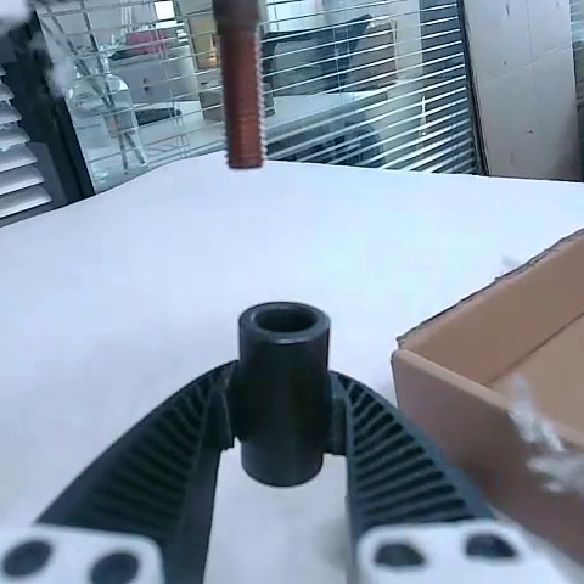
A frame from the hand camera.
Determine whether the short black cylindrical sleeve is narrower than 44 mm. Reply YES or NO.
YES.
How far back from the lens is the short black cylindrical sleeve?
107 mm.
